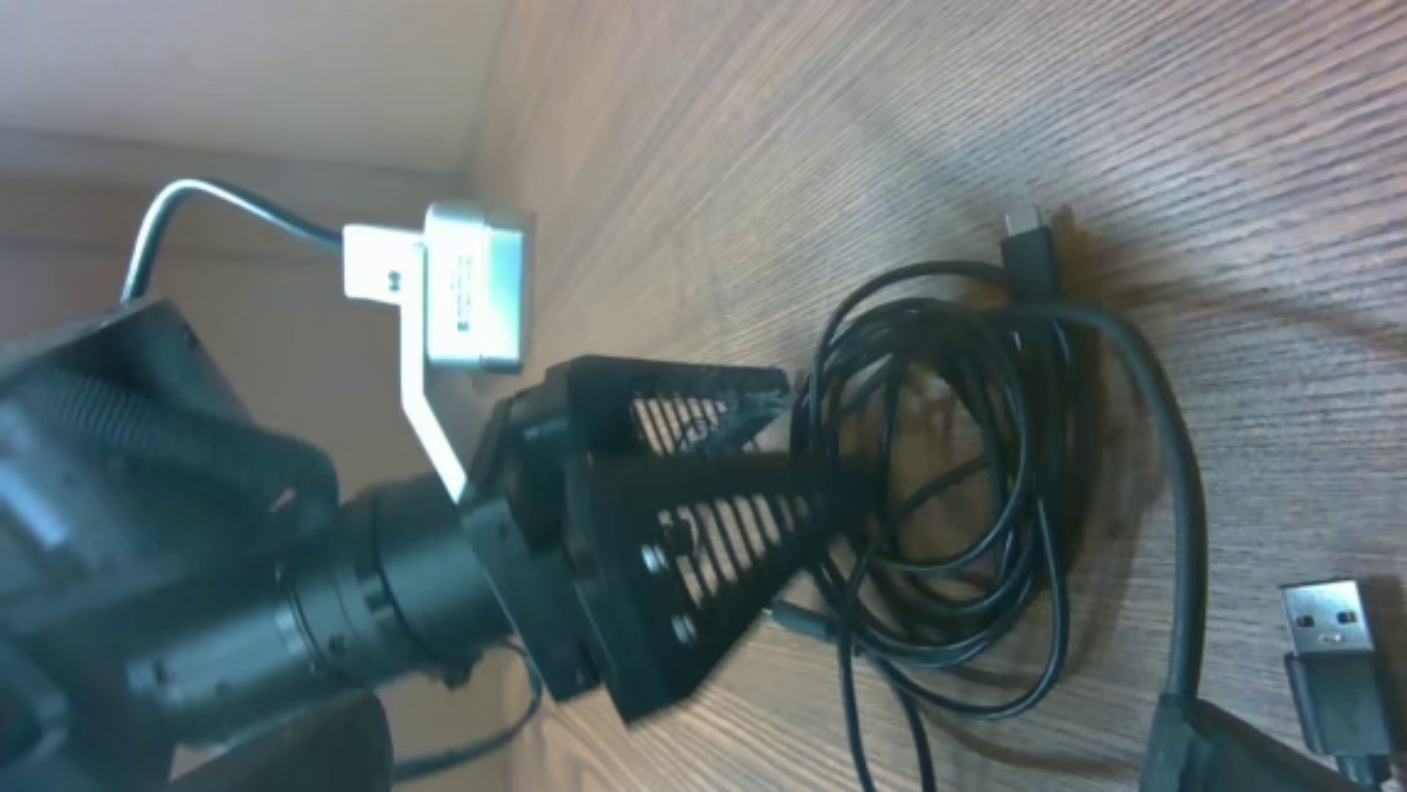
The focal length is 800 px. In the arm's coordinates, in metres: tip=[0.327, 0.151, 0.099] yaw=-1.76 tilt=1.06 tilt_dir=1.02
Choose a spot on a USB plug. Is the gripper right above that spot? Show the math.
USB plug: at (1341, 670)
Where the gripper would land: (1274, 594)
Offset right in the image ≈ 0.014 m
Offset up in the image ≈ -0.010 m
Image right, in the arm's axes = (cos(yaw), sin(yaw)) = (cos(-1.76), sin(-1.76)) = (-0.188, -0.982)
Image up, in the arm's axes = (-sin(yaw), cos(yaw)) = (0.982, -0.188)
Move = offset right · image right + offset up · image up = 0.014 · (-0.188, -0.982) + (-0.010) · (0.982, -0.188) = (-0.012, -0.012) m
Target = tip + move = (0.327, 0.151) + (-0.012, -0.012) = (0.315, 0.139) m
Distance to move = √((-0.012)² + (-0.012)²) = 0.017 m
Lined up (within 0.02 m)? 0.017 < 0.02, so yes
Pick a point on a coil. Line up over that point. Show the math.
Coil: at (967, 493)
Where the gripper would land: (1274, 594)
Offset right in the image ≈ -0.084 m
Offset up in the image ≈ 0.006 m
Image right, in the arm's axes = (cos(yaw), sin(yaw)) = (cos(-1.76), sin(-1.76)) = (-0.188, -0.982)
Image up, in the arm's axes = (-sin(yaw), cos(yaw)) = (0.982, -0.188)
Move = offset right · image right + offset up · image up = -0.084 · (-0.188, -0.982) + 0.006 · (0.982, -0.188) = (0.022, 0.081) m
Target = tip + move = (0.327, 0.151) + (0.022, 0.081) = (0.349, 0.232) m
Distance to move = √(0.022² + 0.081²) = 0.084 m
Lined up before moving (within 0.02 m)? 0.084 ≥ 0.02, so no
